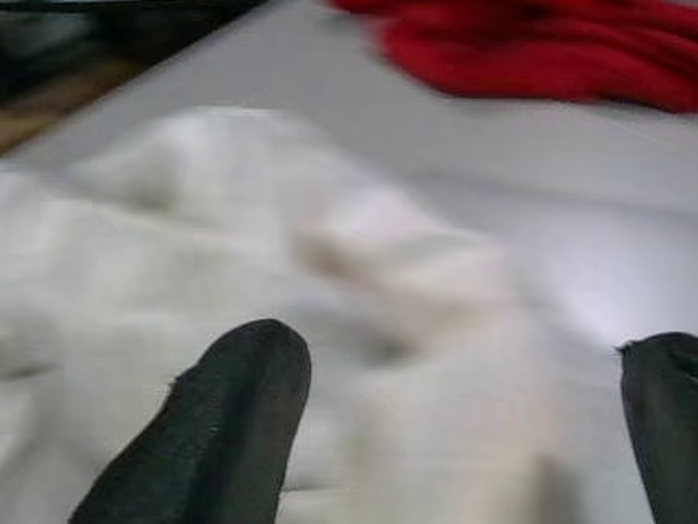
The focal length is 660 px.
d(the spot at x=225, y=424, the white garment located at x=256, y=241): 5 inches
less depth (the white garment located at x=256, y=241 vs the spot at x=434, y=333): the spot at x=434, y=333
farther item, the spot at x=554, y=384 vs the spot at x=268, y=186: the spot at x=268, y=186
the spot at x=465, y=84 distance from viewpoint: 17 inches
the spot at x=225, y=424 depth: 3 inches
the spot at x=434, y=333 to the spot at x=268, y=186 straight line: 3 inches
the spot at x=465, y=84–the spot at x=554, y=384 distance: 13 inches
the spot at x=417, y=392 camera depth: 6 inches
